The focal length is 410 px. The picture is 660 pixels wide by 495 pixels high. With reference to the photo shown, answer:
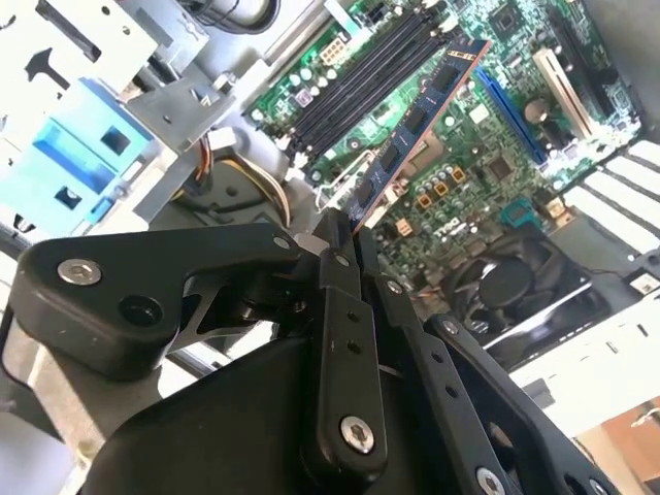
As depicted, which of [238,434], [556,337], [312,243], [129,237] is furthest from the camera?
[556,337]

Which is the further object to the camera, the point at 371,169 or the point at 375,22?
the point at 375,22

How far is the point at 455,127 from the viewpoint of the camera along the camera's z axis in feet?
1.139

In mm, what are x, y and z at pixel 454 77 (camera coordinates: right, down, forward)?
(42, -56, 135)

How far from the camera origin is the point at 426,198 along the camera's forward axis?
0.373 metres

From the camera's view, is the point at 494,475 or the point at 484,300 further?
the point at 484,300

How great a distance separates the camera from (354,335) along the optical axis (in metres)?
0.085

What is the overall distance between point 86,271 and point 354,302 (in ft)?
0.183

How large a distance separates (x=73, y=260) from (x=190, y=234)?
0.089 feet

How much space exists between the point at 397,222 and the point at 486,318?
126 mm

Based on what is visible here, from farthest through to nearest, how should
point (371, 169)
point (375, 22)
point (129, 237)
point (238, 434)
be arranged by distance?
point (375, 22), point (371, 169), point (129, 237), point (238, 434)

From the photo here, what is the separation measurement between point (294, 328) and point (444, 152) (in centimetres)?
29.4

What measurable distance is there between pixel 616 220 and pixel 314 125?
0.252 m

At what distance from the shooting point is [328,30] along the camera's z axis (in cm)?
30.8

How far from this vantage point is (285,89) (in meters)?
0.328

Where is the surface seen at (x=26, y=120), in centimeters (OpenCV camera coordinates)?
(-14.8, -6.2, 19.6)

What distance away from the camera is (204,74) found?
1.089ft

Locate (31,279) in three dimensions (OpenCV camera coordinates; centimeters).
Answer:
(-4.7, 0.5, 6.4)

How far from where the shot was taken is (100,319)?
6.4 cm

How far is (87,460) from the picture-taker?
2.36 inches

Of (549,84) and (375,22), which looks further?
(549,84)

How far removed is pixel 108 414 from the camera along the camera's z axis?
0.062m

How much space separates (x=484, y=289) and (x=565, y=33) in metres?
0.207
